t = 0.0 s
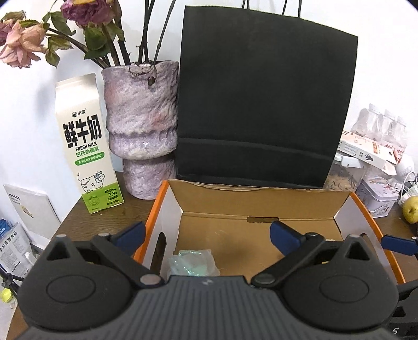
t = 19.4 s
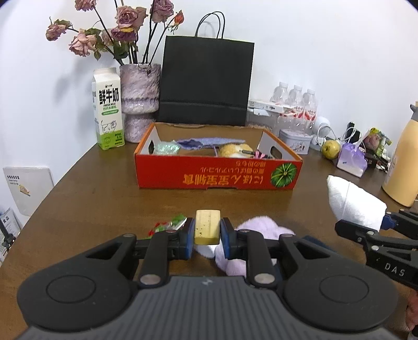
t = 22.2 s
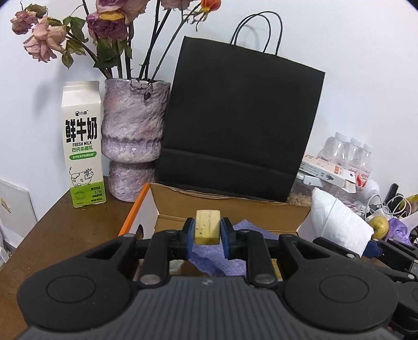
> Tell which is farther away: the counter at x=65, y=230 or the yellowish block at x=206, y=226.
I think the counter.
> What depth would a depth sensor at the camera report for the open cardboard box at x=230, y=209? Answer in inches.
That's 13.6 inches.
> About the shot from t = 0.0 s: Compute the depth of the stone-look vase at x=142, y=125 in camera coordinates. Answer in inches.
About 10.2 inches from the camera.
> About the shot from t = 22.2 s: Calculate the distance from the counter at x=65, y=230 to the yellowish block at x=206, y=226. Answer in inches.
10.9 inches
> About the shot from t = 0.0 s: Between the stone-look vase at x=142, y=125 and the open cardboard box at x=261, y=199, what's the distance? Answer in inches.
It's about 8.2 inches.
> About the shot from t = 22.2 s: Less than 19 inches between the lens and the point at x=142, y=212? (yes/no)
yes
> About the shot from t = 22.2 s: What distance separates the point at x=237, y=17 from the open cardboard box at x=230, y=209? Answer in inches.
Approximately 15.8 inches.
